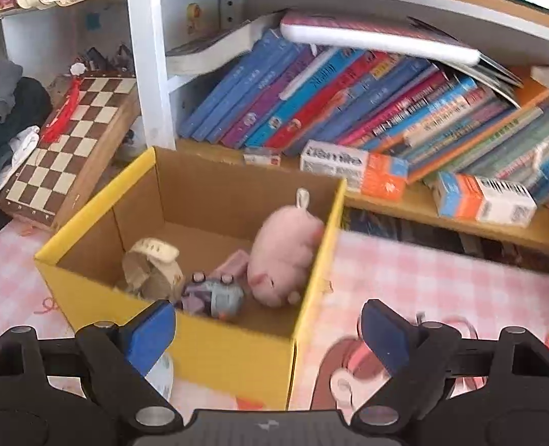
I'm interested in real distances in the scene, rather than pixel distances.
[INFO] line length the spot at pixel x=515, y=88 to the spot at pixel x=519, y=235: 21.1 centimetres
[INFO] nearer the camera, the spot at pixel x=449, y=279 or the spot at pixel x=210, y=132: The spot at pixel x=449, y=279
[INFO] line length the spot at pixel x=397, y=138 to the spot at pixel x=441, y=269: 19.0 centimetres
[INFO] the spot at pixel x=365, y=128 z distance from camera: 51.2 centimetres
